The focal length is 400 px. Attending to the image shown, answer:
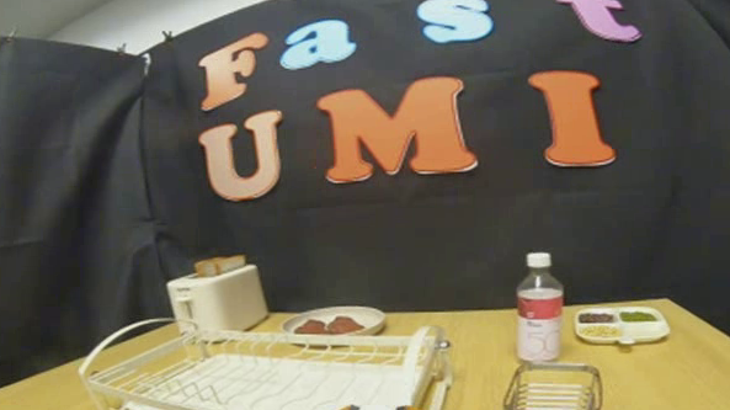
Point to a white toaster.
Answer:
(217, 298)

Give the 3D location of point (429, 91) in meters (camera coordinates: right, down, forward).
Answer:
(0.137, -0.290, 0.850)

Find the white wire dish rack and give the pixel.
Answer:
[257,382]

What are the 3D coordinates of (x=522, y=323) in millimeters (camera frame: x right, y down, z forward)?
(210, 173, 482)

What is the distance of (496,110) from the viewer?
801 mm

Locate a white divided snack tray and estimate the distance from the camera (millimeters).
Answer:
(622,324), 540 millimeters

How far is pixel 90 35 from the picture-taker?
4.832 feet

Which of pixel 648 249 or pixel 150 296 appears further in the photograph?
pixel 150 296

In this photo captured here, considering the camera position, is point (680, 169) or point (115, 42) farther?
point (115, 42)

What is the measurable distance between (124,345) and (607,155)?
1116 mm

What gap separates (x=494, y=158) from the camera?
0.804 metres

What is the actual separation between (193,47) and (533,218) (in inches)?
43.48

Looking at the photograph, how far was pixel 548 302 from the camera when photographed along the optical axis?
46.0cm

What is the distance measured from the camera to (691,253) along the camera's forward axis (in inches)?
25.66

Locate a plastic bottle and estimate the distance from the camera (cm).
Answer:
(539,309), 46.4 cm

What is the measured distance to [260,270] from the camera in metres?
1.003

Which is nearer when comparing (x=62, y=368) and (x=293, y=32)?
(x=62, y=368)

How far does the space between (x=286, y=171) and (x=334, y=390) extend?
650 millimetres

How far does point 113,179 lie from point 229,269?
0.592 m

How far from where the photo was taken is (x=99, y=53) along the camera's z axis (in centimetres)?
101.5

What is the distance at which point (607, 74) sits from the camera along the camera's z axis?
2.356 feet
